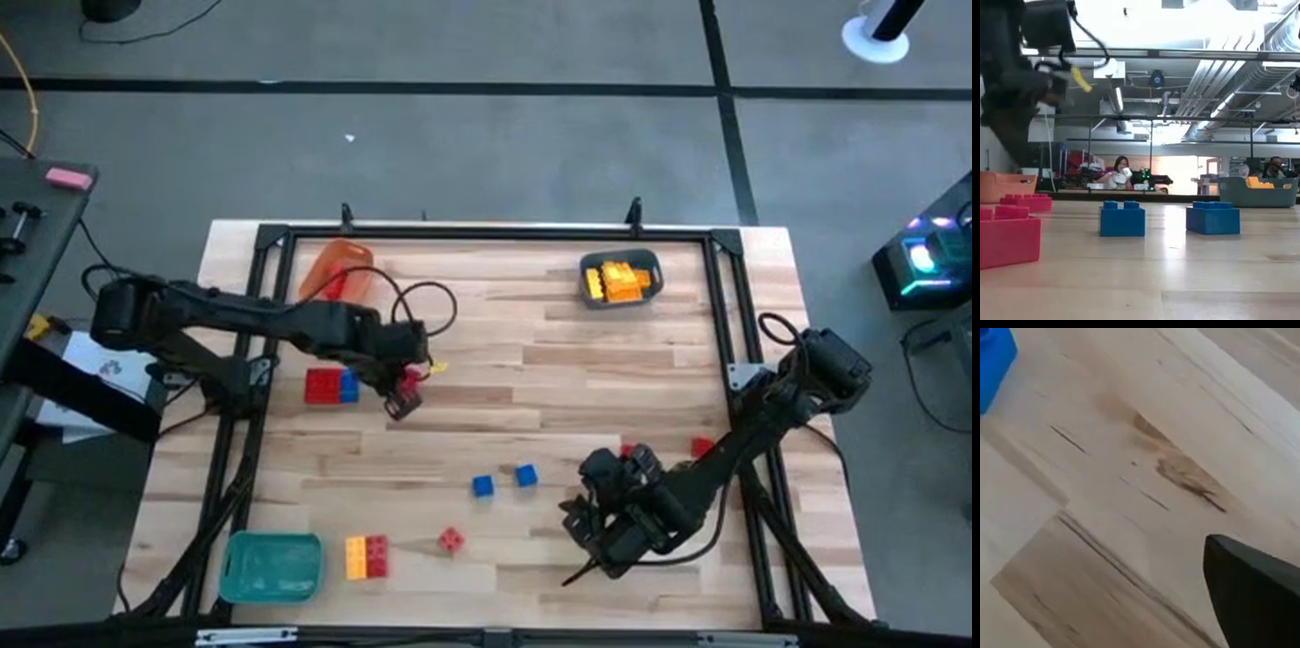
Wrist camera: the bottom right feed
Find the depth of the spot at (1229, 349). [centimetres] Just the number. Answer: 18.4
I'd like to know the distance between the spot at (997, 590) and the spot at (1154, 543). [centimetres] Just the number. Answer: 6.2
From where this photo was taken, how far away is the spot at (1195, 622) in centimetres? Just the number. Answer: 16.3
how far away is the spot at (1154, 543) from the camera in this shot
[centimetres] Just the number. Answer: 16.6
How far is the spot at (1043, 422) from where the picture was taken in centimetres? Just the number. Answer: 17.0
Distance of the spot at (997, 590) from the lens in centimetres? Just the number. Answer: 15.6
